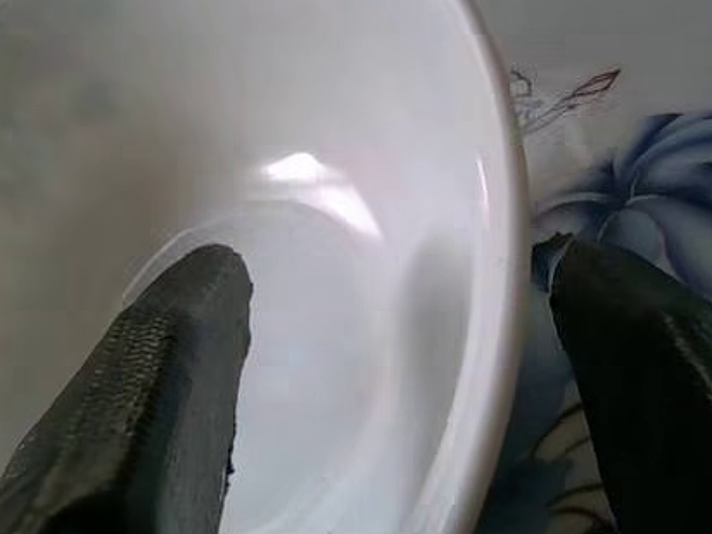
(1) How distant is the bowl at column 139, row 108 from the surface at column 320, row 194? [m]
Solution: 0.04 m
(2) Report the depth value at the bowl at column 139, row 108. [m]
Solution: 0.15 m
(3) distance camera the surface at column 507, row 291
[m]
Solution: 0.07 m
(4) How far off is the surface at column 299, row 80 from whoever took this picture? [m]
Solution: 0.13 m
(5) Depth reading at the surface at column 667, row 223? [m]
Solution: 0.12 m
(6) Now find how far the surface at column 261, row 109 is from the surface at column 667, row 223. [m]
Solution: 0.08 m
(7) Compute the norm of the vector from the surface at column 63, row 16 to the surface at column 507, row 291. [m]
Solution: 0.11 m
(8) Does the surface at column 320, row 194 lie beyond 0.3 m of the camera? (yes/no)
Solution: no
